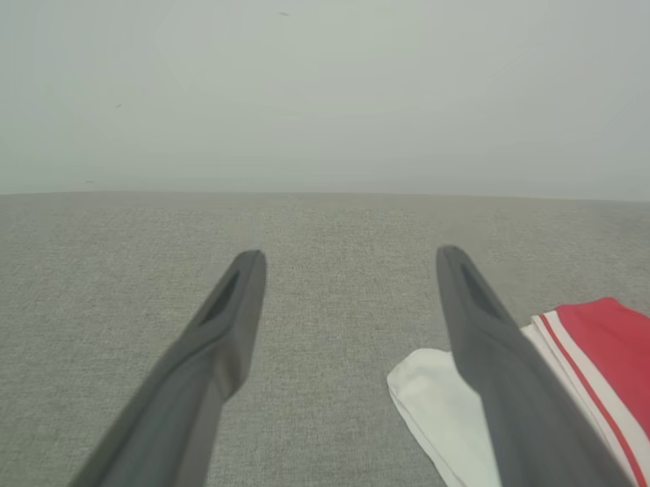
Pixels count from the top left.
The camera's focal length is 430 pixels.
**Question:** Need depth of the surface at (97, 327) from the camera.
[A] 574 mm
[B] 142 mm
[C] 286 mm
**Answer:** [C] 286 mm

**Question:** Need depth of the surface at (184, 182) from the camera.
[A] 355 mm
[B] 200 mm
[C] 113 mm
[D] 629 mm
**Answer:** [D] 629 mm

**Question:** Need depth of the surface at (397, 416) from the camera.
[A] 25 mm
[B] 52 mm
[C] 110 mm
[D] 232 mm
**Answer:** [D] 232 mm

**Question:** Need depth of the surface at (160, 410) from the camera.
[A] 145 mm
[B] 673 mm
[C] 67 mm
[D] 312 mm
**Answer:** [C] 67 mm

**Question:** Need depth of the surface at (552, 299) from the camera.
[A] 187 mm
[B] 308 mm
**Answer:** [B] 308 mm

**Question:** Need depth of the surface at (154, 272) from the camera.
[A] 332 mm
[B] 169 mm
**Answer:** [A] 332 mm

